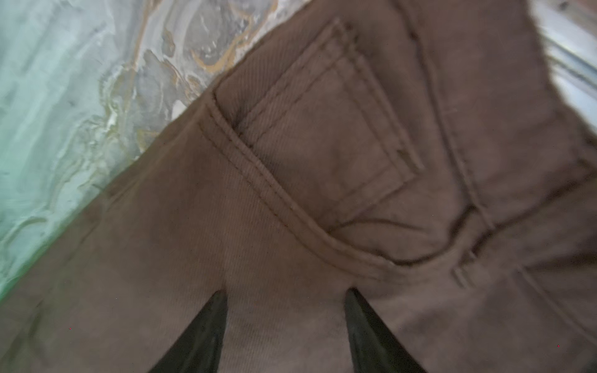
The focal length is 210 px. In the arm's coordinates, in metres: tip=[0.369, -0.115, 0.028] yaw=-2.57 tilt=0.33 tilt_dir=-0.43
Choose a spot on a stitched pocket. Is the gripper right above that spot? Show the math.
Stitched pocket: at (323, 145)
Spot straight below the gripper: (285, 287)
Offset right in the image ≈ 0.016 m
Offset up in the image ≈ 0.065 m
Image right, in the arm's axes = (cos(yaw), sin(yaw)) = (cos(-2.57), sin(-2.57)) = (-0.841, -0.541)
Image up, in the arm's axes = (-sin(yaw), cos(yaw)) = (0.541, -0.841)
Move = offset right × image right + offset up × image up = 0.016 × (-0.841, -0.541) + 0.065 × (0.541, -0.841) = (0.022, -0.063) m
New position = tip + move = (0.369, -0.115) + (0.022, -0.063) = (0.391, -0.178) m
Length of the move = √(0.022² + (-0.063)²) = 0.067 m
Lined up (within 0.02 m)? 0.067 ≥ 0.02, so no
